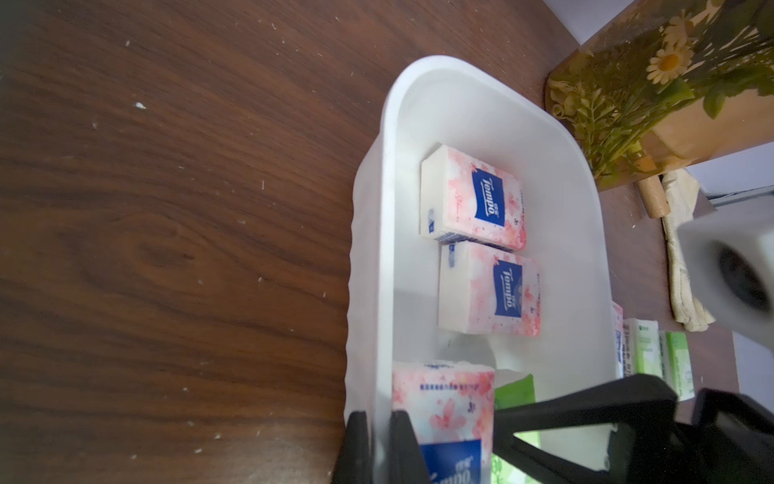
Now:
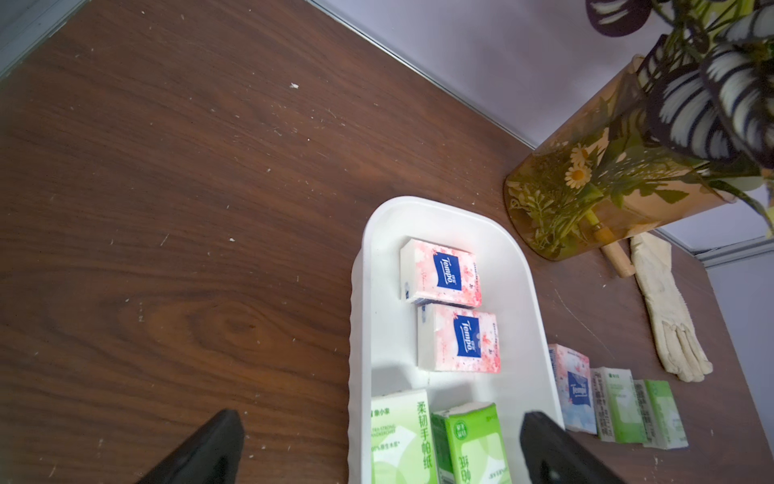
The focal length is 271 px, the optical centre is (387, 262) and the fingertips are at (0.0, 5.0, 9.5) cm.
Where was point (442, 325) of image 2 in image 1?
[479, 273]
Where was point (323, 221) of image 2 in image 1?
[302, 97]
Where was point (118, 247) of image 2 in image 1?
out of view
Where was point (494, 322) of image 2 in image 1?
[538, 272]
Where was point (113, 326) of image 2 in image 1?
out of view
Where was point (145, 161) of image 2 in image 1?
out of view
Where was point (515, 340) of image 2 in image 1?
[561, 295]
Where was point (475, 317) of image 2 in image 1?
[518, 264]
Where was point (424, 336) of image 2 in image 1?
[452, 286]
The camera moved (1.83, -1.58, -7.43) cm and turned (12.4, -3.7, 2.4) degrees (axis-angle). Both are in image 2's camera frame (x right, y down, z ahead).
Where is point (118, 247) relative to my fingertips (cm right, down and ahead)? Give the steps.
Same point in image 1: out of view, so can't triangulate
Estimated depth ≈ 18.1 cm
Right of the camera = (x - centre x) · depth / focal length = (118 - 387) · 18.1 / 271 = -18.0 cm
Down from the camera = (y - centre y) · depth / focal length = (247 - 262) · 18.1 / 271 = -1.0 cm
From the fingertips = (right, down, depth) - fingertips = (-18.0, -1.0, 18.1) - (0.0, 5.0, 9.5) = (-18.0, -6.0, 8.6) cm
Would closing now pinch that exact spot? no
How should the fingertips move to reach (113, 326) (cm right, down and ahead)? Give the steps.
Same point in image 1: out of view, so can't triangulate
Estimated depth ≈ 16.7 cm
Right of the camera ≈ -16.9 cm
Down from the camera ≈ 3.6 cm
From the fingertips = (right, down, depth) - fingertips = (-16.9, 3.6, 16.7) - (0.0, 5.0, 9.5) = (-16.9, -1.4, 7.2) cm
Would closing now pinch that exact spot? no
